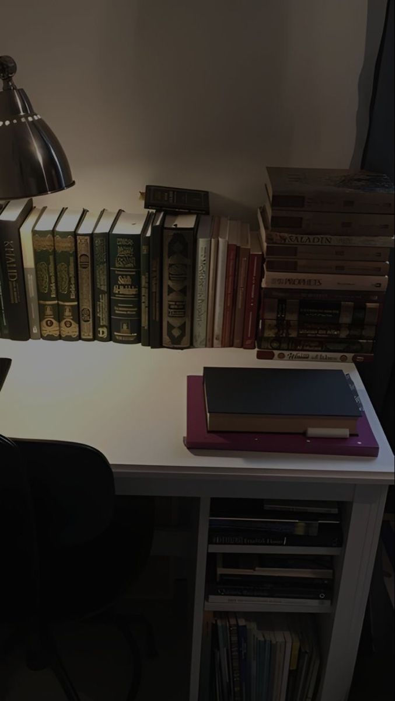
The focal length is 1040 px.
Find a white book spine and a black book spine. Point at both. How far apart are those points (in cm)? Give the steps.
White book spine: at (31, 274), depth: about 189.8 cm
Black book spine: at (275, 539), depth: about 175.2 cm
Difference across the image: about 63.0 cm
Depth difference = 189.8 - 175.2 = 14.6 cm
Straight-line distance = sqrt(difference across the image^2 + depth difference^2) = sqrt(63.0^2 + 14.6^2) = 64.7 cm
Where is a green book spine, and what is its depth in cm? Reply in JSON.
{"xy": [154, 286], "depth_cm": 189.1}
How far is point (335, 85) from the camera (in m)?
1.916
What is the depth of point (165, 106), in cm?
193.5
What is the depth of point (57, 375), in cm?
183.3
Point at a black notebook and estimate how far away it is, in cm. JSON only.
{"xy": [279, 399], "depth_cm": 169.9}
